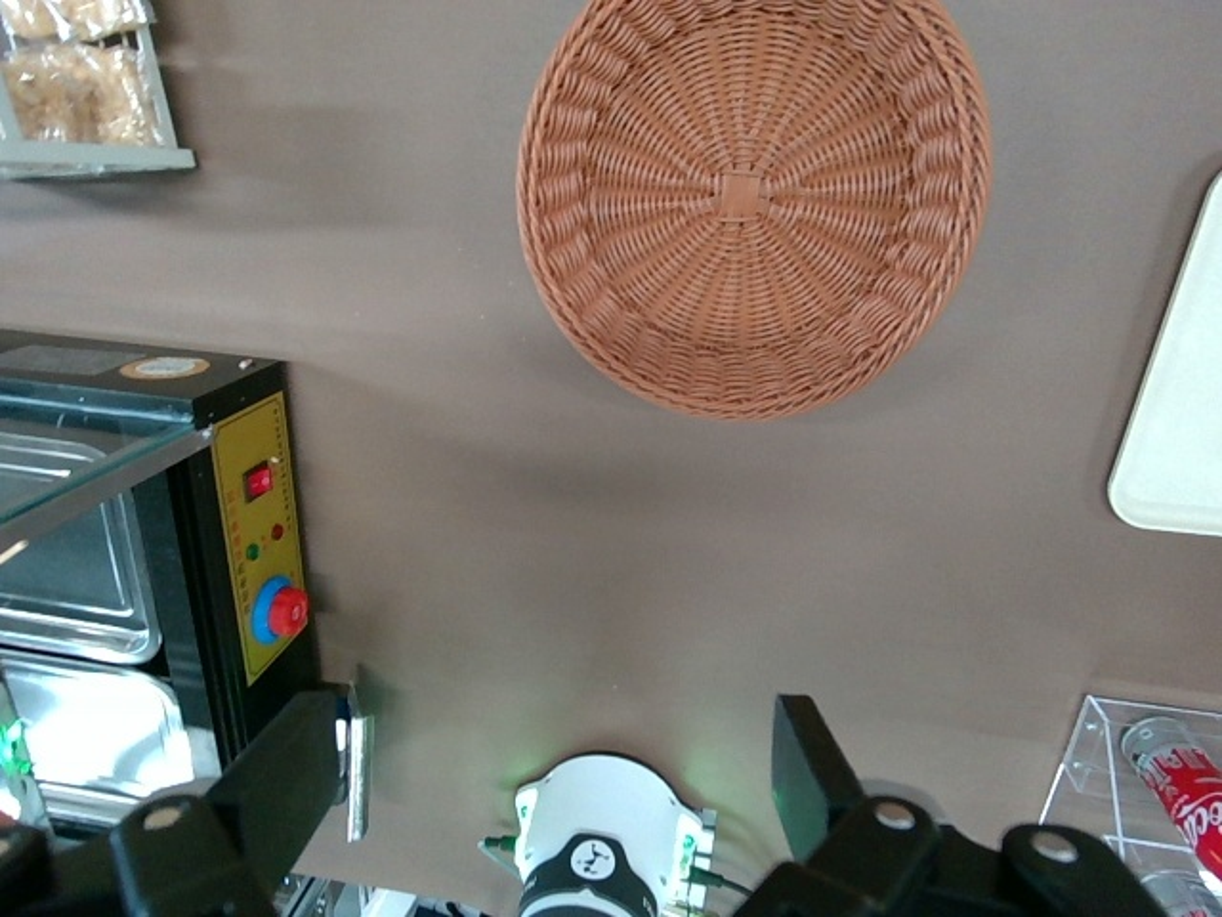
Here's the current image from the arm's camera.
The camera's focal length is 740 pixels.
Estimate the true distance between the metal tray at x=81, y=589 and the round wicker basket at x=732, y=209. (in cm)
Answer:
roughly 60.6 centimetres
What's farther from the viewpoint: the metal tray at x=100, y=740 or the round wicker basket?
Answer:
I think the metal tray.
